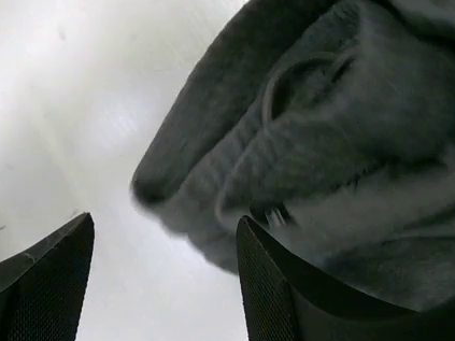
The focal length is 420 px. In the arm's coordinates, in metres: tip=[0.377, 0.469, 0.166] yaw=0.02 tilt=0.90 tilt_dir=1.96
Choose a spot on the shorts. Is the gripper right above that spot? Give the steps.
Shorts: pixel (343, 129)
Going straight down, the gripper lands at: (230, 200)
Gap right in the picture ≈ 0.054 m
Gap up in the picture ≈ 0.035 m
Picture right, in the arm's axes = (cos(yaw), sin(yaw)) = (cos(0.02), sin(0.02)) = (1.000, 0.020)
Picture up, in the arm's axes = (-sin(yaw), cos(yaw)) = (-0.020, 1.000)
Move = gap right × picture right + gap up × picture up = 0.054 × (1.000, 0.020) + 0.035 × (-0.020, 1.000) = (0.053, 0.036) m
Target = tip + move = (0.377, 0.469) + (0.053, 0.036) = (0.430, 0.505) m
Distance to move = √(0.053² + 0.036²) = 0.064 m
Lined up (within 0.02 m)? 0.064 ≥ 0.02, so no
